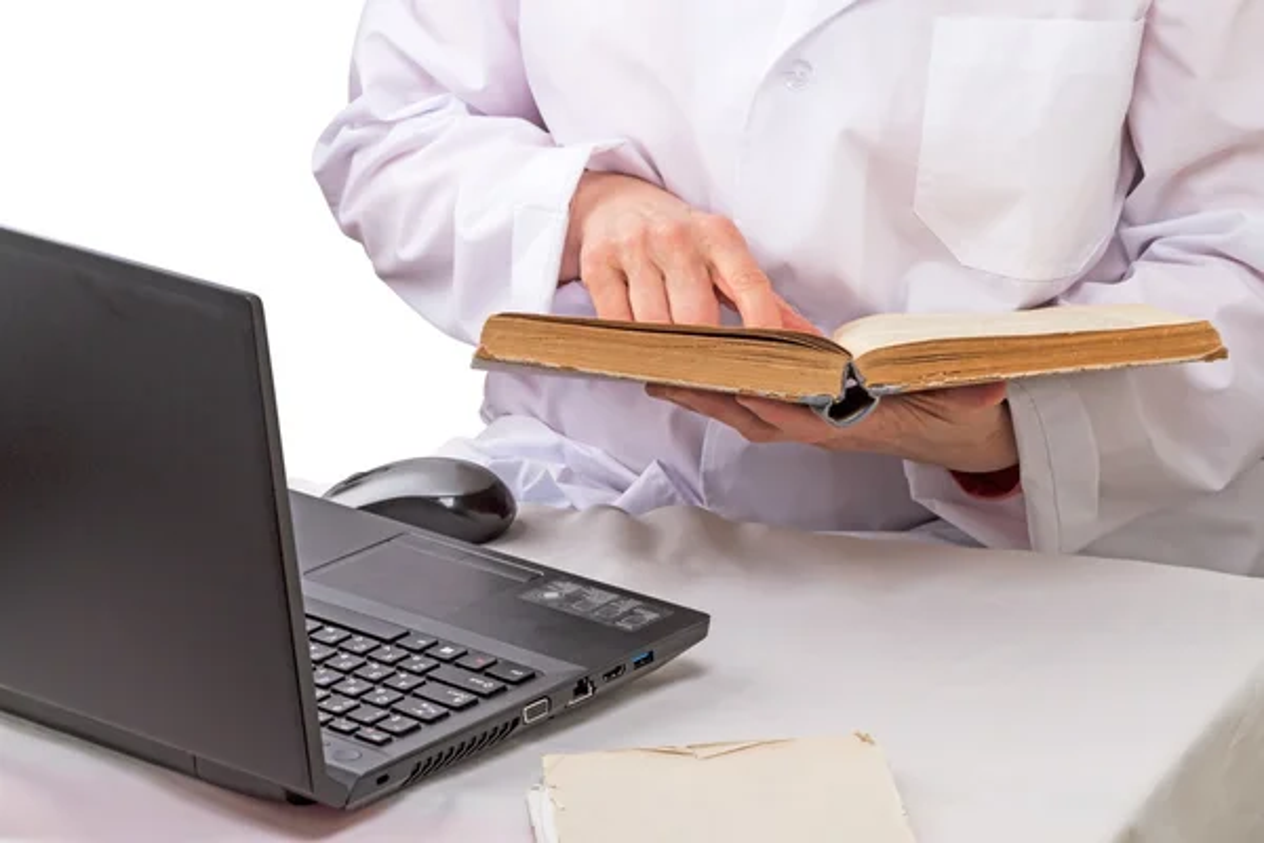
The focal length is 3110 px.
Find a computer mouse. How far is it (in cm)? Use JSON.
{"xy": [435, 498], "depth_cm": 147.9}
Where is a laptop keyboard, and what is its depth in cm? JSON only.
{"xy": [397, 679], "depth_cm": 126.1}
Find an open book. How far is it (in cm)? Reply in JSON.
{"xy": [854, 348], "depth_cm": 136.5}
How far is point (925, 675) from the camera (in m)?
1.33
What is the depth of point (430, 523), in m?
1.48
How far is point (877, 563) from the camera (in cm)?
147.0
